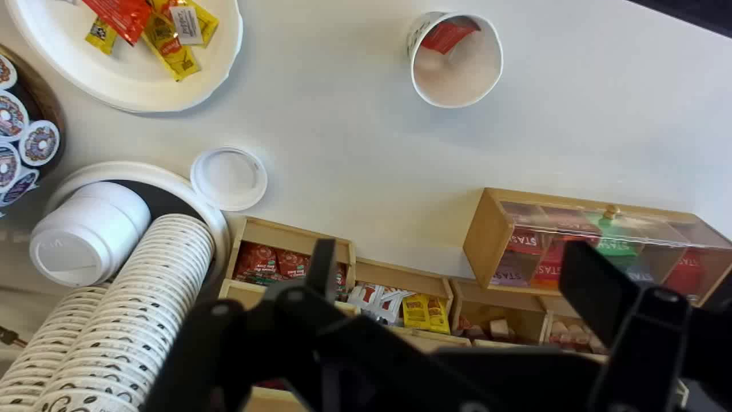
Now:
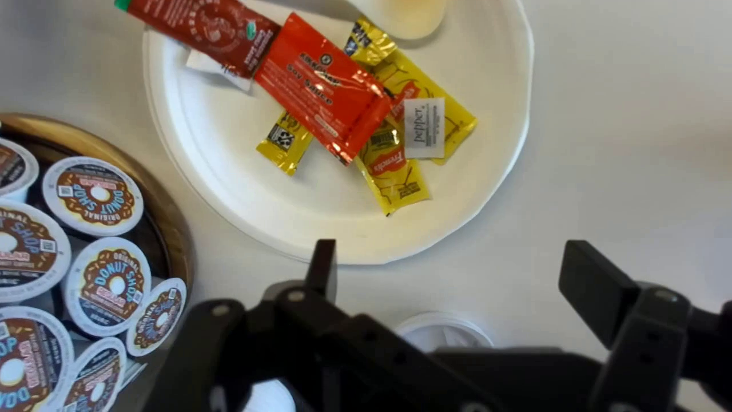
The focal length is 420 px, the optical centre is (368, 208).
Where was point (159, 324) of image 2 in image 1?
[41, 147]
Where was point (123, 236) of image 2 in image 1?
[6, 90]
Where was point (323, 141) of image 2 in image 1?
[119, 32]
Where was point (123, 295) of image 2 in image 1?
[10, 121]
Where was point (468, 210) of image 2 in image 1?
[221, 75]
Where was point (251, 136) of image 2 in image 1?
[79, 31]
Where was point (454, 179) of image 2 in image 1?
[212, 57]
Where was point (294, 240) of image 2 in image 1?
[122, 98]
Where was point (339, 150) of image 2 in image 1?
[128, 37]
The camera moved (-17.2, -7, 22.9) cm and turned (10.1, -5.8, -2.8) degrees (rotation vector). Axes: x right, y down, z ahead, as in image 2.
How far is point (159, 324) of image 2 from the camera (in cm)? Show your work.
In image 1: (41, 147)
Lens distortion: small
Without the rotation = (41, 147) rotated by (-10.1, 5.8, 2.8) degrees = (109, 209)
Disparity in y = 209 - 324 = -115 px
Pixels from centre = 209 - 208 = 1 px
Depth = (focal length * move down - pixels from centre * move ahead) / disparity = (420 * (-7) - 1 * 22.9) / (-115) = (-2940 - 22.9) / (-115) = -2962.9 / (-115) = 25.8 cm
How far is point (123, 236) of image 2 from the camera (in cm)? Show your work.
In image 1: (6, 90)
Lens distortion: small
Without the rotation = (6, 90) rotated by (-10.1, 5.8, 2.8) degrees = (88, 158)
Disparity in y = 158 - 236 = -78 px
Pixels from centre = 158 - 208 = -50 px
Depth = (focal length * move down - pixels from centre * move ahead) / disparity = (420 * (-7) - (-50) * 22.9) / (-78) = (-2940 - (-1145)) / (-78) = -1795 / (-78) = 23.0 cm
